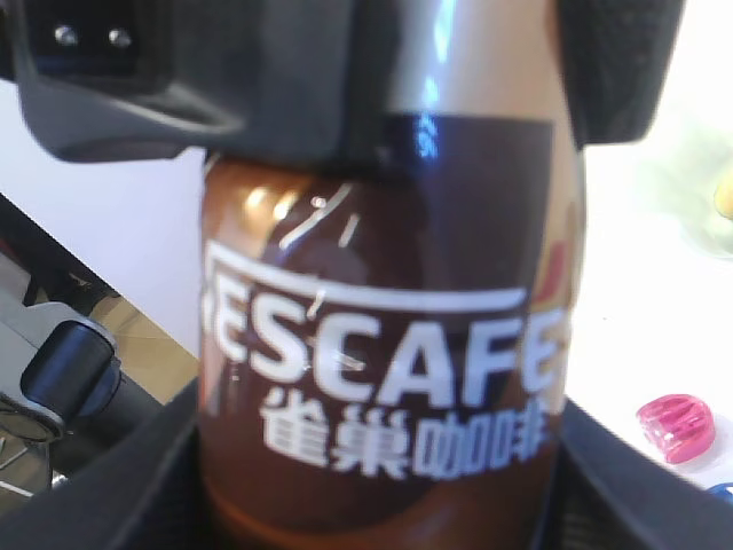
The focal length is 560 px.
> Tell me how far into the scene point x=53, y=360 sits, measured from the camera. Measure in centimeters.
roughly 44.7 centimeters
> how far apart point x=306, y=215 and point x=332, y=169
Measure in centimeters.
roughly 0.6 centimeters
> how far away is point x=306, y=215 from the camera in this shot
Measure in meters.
roughly 0.065 meters
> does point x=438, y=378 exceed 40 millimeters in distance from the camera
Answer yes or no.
yes
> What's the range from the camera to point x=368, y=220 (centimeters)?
roughly 6.3 centimeters
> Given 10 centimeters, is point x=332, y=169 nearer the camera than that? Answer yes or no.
yes
